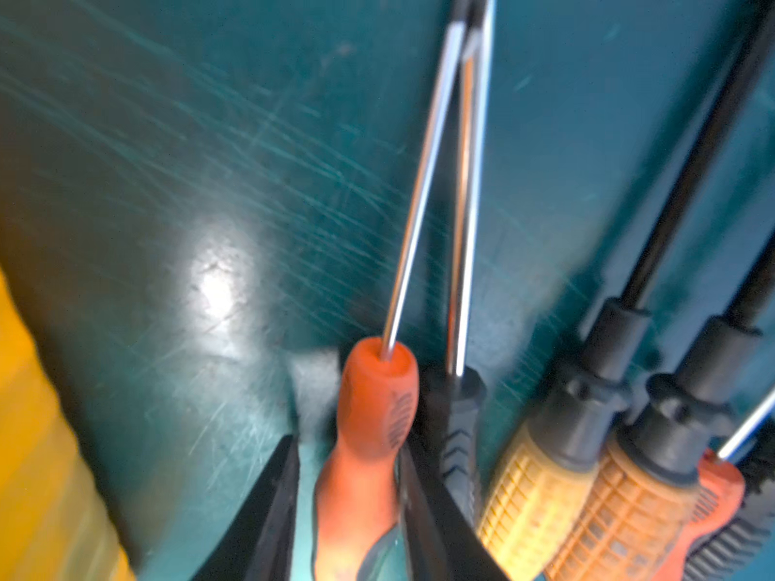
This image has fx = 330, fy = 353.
| the screwdriver near 720,477 left or right of hand | right |
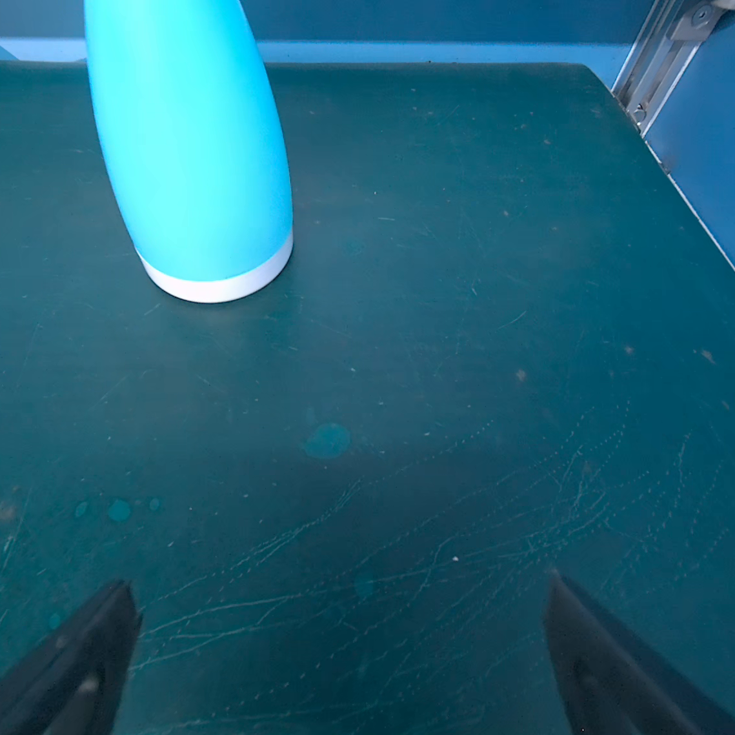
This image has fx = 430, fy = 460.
| the blue spray bottle left or right of hand | left |
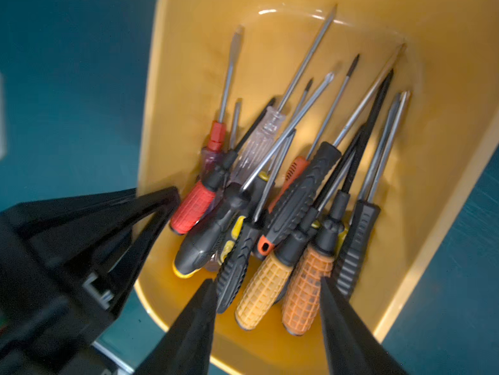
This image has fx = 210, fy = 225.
| the screwdriver near 349,265 left or right of hand | right |
